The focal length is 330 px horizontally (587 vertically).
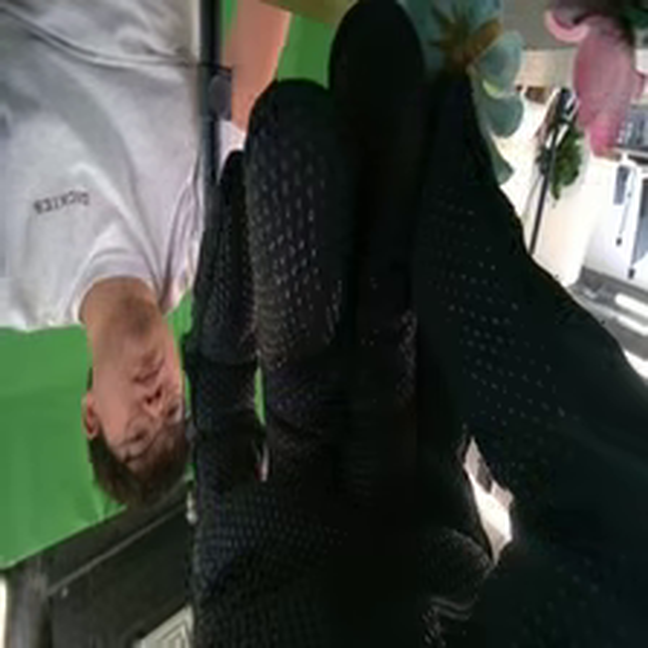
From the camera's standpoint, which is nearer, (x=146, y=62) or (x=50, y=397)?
(x=146, y=62)

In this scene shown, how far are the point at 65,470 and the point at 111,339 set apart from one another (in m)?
0.795

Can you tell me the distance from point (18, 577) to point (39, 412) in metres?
1.362

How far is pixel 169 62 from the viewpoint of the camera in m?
0.563

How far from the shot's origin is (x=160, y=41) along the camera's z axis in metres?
0.544

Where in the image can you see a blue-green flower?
(496, 62)

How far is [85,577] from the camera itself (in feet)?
6.624

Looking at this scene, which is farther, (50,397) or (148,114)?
(50,397)

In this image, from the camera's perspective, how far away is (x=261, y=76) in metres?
0.595

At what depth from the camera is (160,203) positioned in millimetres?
599

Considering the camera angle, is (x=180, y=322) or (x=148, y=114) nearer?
(x=148, y=114)

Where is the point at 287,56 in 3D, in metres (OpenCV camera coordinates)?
(-0.144, -0.547, 1.193)

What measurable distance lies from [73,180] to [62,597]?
212.9cm

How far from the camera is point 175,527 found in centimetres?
229.4

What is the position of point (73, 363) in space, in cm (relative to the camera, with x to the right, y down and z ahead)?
(-81.7, 7.4, 104.4)

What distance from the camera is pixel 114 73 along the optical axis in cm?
51.7

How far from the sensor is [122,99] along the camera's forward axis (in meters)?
0.531

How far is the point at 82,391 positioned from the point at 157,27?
862 mm
